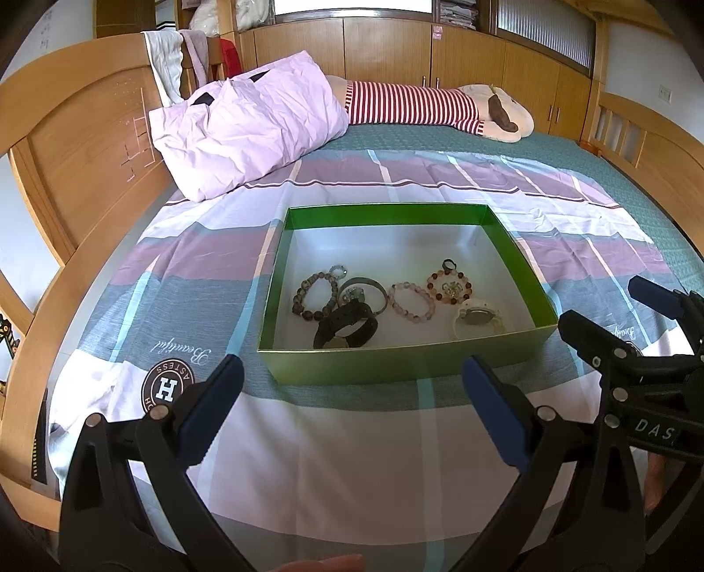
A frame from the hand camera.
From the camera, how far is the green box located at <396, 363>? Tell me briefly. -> Looks like 217 mm.
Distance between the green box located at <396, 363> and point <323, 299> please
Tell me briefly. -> 136 mm or so.
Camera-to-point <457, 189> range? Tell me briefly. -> Approximately 515 mm.
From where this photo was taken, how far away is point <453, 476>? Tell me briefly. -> Somewhere near 179 mm.
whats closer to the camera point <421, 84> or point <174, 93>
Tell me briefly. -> Closer: point <174, 93>
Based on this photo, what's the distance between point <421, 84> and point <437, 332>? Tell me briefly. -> Just about 1175 mm.
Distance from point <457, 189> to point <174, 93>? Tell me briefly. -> That's roughly 752 mm.
